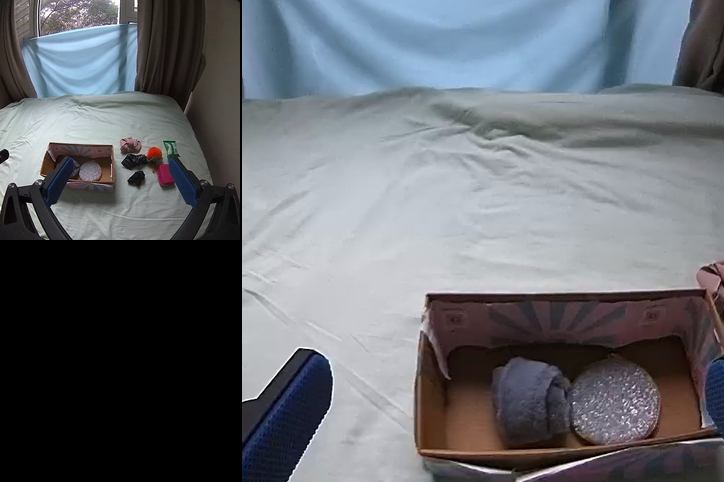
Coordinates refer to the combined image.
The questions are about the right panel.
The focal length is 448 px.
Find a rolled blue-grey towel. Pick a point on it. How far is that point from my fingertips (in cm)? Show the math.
Where the fingertips would meet: at (518, 347), depth: about 13.1 cm
Rolled blue-grey towel: at (529, 401), depth: about 40.2 cm
Ahead = object depth - fingertip depth = 40.2 - 13.1 = 27.1 cm
Right of the fingertips: about 1.0 cm
Down from the fingertips: about 12.6 cm
Total distance = sqrt(ahead^2 + right^2 + down^2) = sqrt(27.1^2 + 1.0^2 + 12.6^2) = 29.9 cm
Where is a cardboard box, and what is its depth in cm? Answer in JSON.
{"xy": [441, 357], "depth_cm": 45.2}
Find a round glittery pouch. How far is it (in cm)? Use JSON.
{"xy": [614, 402], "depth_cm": 45.0}
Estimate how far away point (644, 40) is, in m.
1.030
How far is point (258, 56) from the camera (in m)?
0.999
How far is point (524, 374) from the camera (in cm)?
42.4
